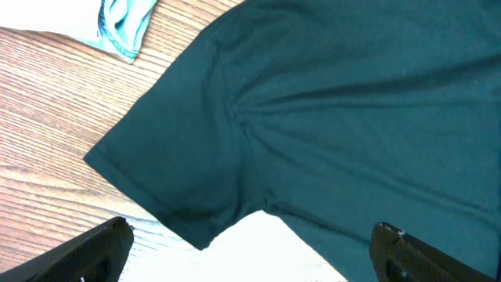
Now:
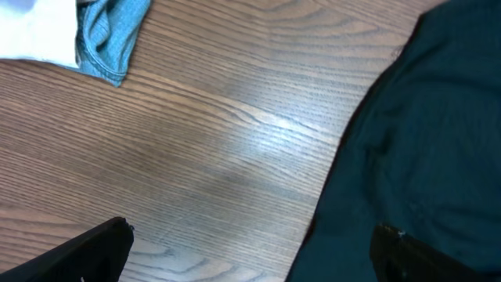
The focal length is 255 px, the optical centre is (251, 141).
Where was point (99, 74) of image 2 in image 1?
[115, 50]
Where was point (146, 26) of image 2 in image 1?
[159, 9]
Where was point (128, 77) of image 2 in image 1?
[140, 55]
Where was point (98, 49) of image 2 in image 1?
[116, 26]
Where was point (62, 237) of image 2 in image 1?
[71, 202]
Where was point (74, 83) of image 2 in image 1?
[89, 58]
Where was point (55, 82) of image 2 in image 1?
[72, 57]
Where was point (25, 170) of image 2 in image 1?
[40, 137]
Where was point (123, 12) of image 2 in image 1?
out of view
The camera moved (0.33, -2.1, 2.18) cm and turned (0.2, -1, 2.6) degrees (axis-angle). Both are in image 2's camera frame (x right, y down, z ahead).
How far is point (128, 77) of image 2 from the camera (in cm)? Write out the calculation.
Match in image 1: (140, 55)
Lens distortion: small
Without the rotation = (140, 55) rotated by (-0.2, 1, -2.6) degrees = (142, 62)
Parallax in y = 62 - 77 = -15 px
Pixels from centre = 62 - 141 = -79 px
Depth = (focal length · move down - pixels from centre · move ahead) / parallax = (255 · (-2.1) - (-79) · 2.18) / (-15) = (-535.5 - (-172.22)) / (-15) = -363.28 / (-15) = 24.2 cm
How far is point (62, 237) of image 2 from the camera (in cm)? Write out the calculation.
Match in image 1: (71, 202)
Lens distortion: small
Without the rotation = (71, 202) rotated by (-0.2, 1, -2.6) degrees = (80, 210)
Parallax in y = 210 - 237 = -27 px
Pixels from centre = 210 - 141 = 69 px
Depth = (focal length · move down - pixels from centre · move ahead) / parallax = (255 · (-2.1) - 69 · 2.18) / (-27) = (-535.5 - 150.42) / (-27) = -685.92 / (-27) = 25.4 cm
